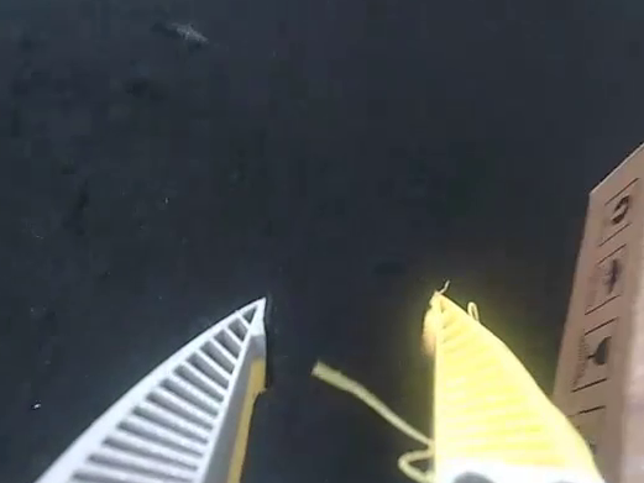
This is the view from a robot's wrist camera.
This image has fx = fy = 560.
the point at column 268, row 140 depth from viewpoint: 248 millimeters
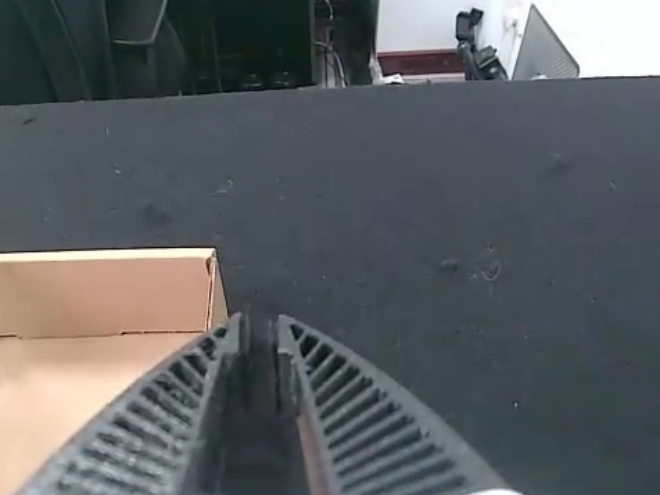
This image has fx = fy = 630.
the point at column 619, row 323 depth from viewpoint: 280 millimeters
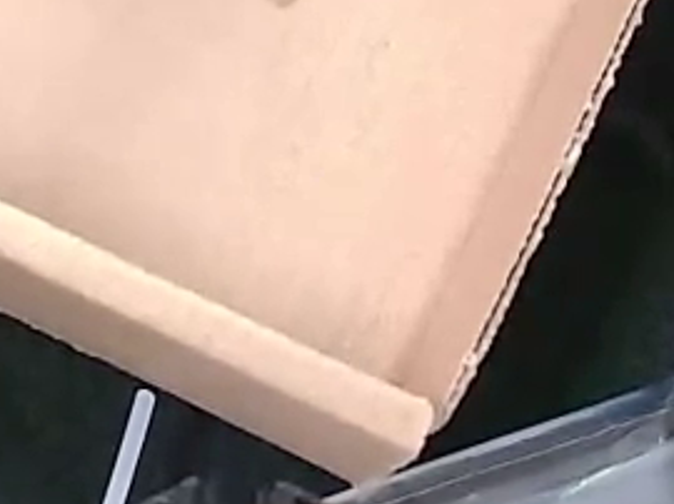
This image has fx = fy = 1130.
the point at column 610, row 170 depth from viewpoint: 210 millimeters
